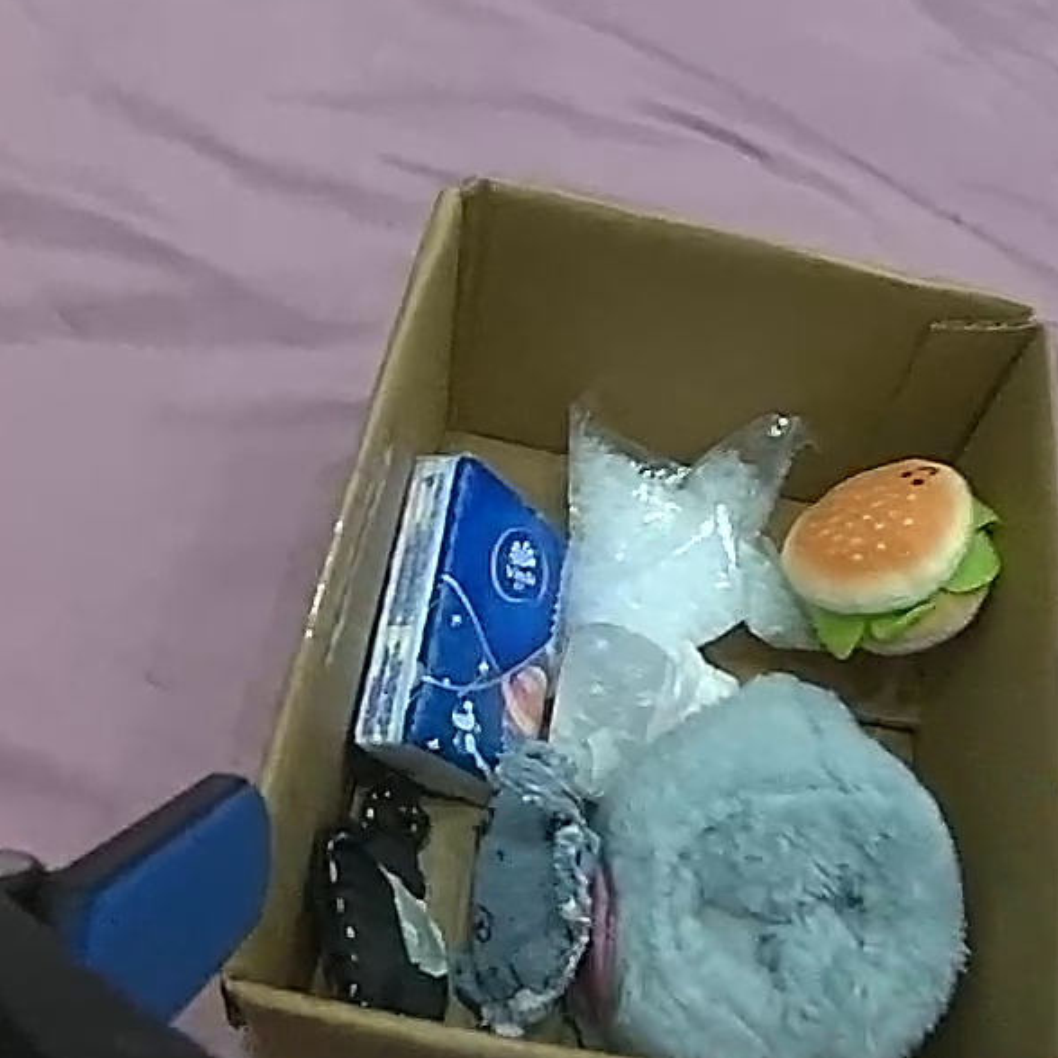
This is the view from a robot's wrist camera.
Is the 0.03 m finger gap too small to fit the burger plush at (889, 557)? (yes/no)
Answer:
Yes.
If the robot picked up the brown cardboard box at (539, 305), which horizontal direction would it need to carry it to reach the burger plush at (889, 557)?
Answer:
right
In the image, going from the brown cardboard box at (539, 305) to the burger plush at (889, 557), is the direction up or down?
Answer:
down
